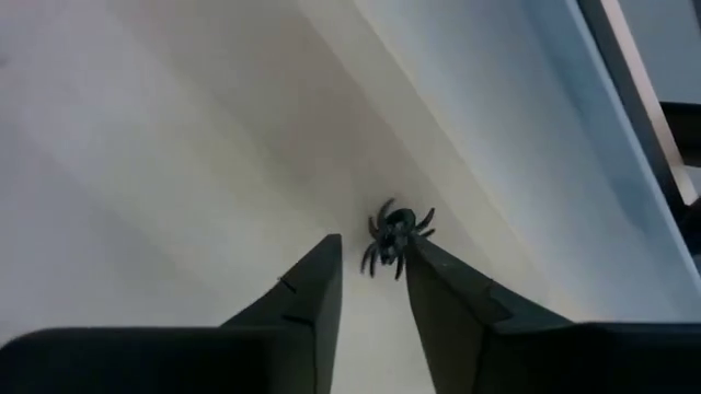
Input: Work out how far the spider near 398,226 is from the camera's viewpoint. No need to be exact.
Output: Somewhere near 0.14 m.
